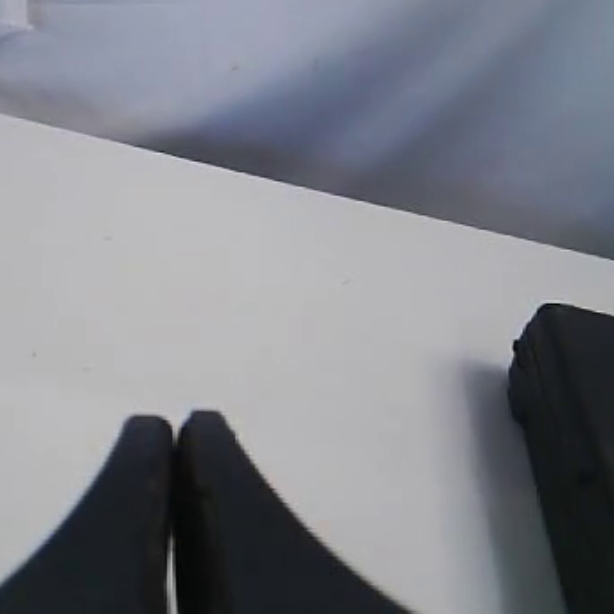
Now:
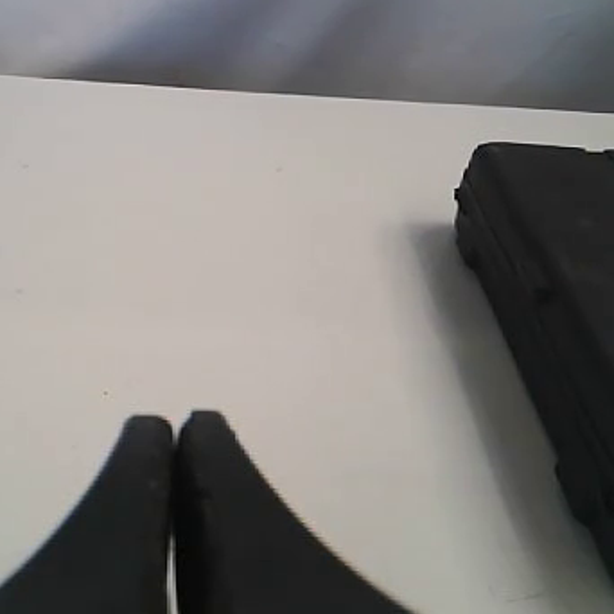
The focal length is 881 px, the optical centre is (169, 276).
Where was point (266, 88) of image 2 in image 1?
[342, 184]
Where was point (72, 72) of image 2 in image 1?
[160, 141]
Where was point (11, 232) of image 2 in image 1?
[87, 305]
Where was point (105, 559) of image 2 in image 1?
on the gripper
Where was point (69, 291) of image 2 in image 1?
[132, 376]
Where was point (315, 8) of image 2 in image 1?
[403, 117]
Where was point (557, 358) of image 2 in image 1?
[588, 542]
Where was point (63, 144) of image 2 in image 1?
[146, 221]
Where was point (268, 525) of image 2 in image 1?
on the gripper
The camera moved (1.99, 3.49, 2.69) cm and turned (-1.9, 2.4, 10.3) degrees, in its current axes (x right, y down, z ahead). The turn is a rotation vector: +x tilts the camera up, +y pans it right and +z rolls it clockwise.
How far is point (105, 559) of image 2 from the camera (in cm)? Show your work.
In image 1: it moves with the camera, so can't triangulate
Estimated depth ≈ 7.9 cm
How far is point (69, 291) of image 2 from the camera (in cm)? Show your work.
In image 1: (132, 376)
Lens distortion: small
With the camera's turn undone = (132, 376) rotated by (1.9, -2.4, -10.3) degrees = (111, 355)
Disparity in y = 355 - 291 = 64 px
Pixels from centre = 355 - 276 = 79 px
Depth = (focal length · move down - pixels from centre · move ahead) / disparity = (881 · 3.49 - 79 · 2.69) / 64 = (3074.69 - 212.51) / 64 = 2862.18 / 64 = 44.7 cm
